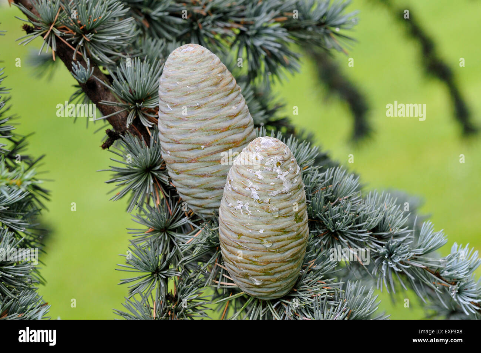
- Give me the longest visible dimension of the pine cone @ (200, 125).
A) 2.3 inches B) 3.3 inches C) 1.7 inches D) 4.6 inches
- B
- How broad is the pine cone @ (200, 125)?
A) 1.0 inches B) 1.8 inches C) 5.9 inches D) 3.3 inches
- B
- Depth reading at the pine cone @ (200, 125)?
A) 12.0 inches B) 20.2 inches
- A
